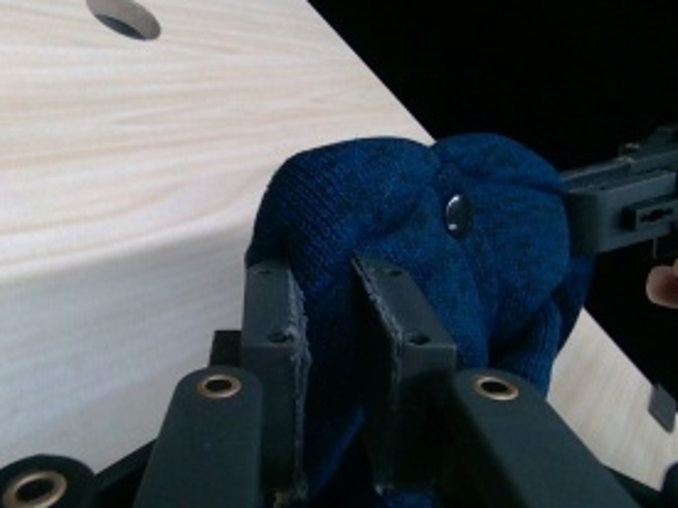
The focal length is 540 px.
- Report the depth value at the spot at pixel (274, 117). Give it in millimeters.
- 376 millimeters
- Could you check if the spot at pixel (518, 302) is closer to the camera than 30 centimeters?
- Yes
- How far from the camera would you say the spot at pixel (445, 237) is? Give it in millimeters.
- 139 millimeters
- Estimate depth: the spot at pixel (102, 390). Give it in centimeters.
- 18.7 centimeters
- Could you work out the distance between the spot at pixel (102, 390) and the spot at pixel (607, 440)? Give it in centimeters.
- 33.1 centimeters
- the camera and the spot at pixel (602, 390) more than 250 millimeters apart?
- Yes
